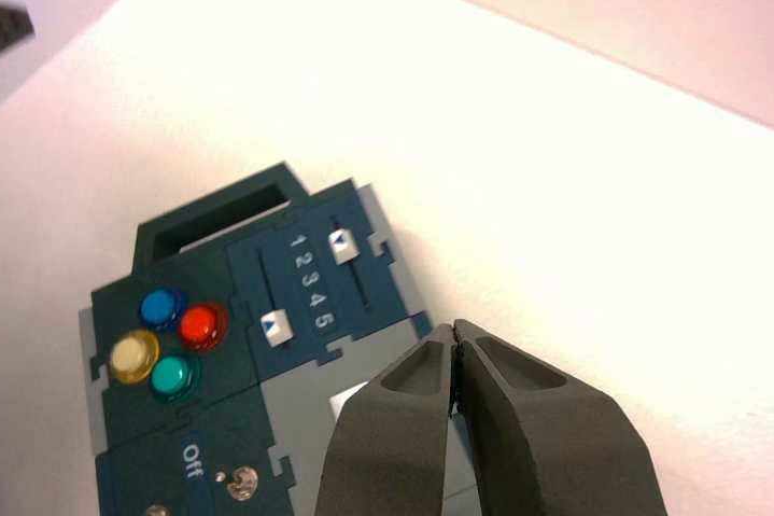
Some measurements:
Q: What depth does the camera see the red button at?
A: 28.4 centimeters.
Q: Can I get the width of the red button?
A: 2.7 centimeters.
